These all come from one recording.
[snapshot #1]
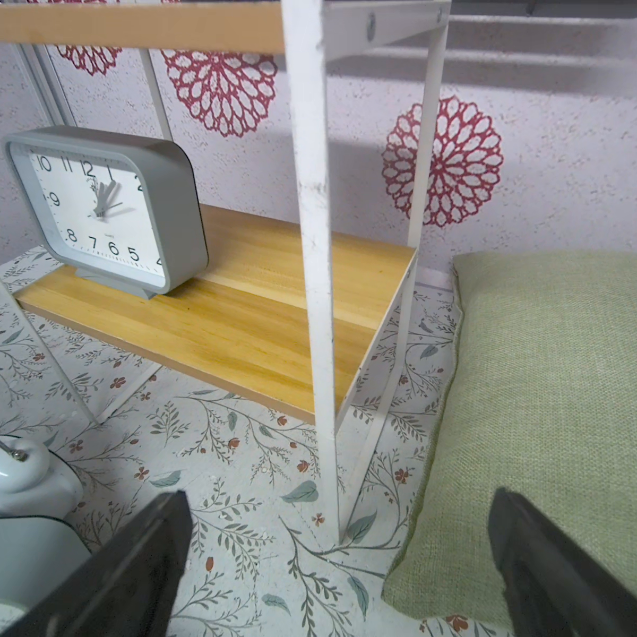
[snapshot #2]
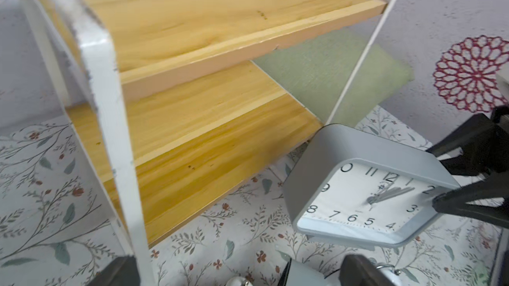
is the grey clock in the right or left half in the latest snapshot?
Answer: right
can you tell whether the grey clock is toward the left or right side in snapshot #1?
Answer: left
